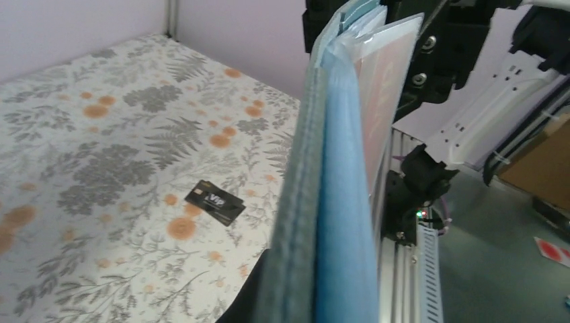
In the picture, would the red card at (556,254) be moved right or left to get to the black card at (222,205)? -> left
Relative to the red card at (556,254), is the black card at (222,205) up or down in the image? -> up
